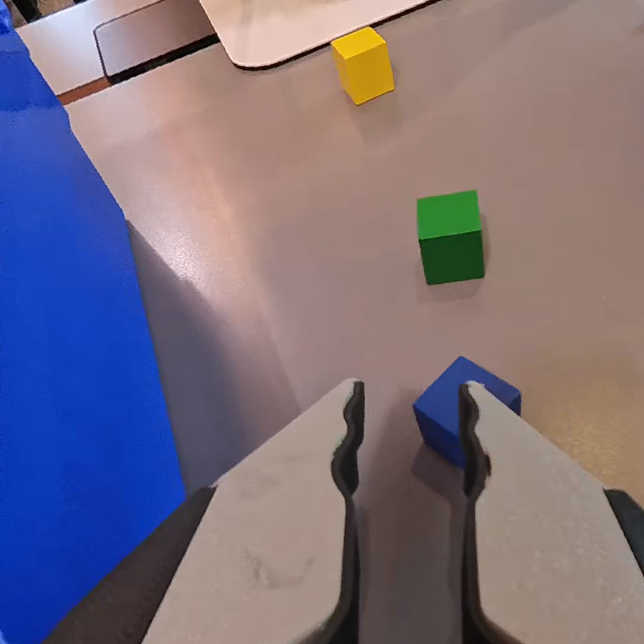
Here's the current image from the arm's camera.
real distance the green cube at (450,237) to the point at (496,166):
8.2 centimeters
sensor-to-yellow cube at (362,65) distance:
33.0 centimeters
nearer of the blue cube at (442,414) and the green cube at (450,237):
the blue cube
greater camera distance (the point at (314,140), the point at (49,467)):
the point at (314,140)
dist the blue cube at (442,414) to the yellow cube at (362,65):
23.7 centimeters
the point at (192,251) camera distance:
29.8 centimeters
less depth (the point at (70,518) vs the point at (170,150)):
the point at (70,518)
depth at the point at (496,166):
27.2 centimeters
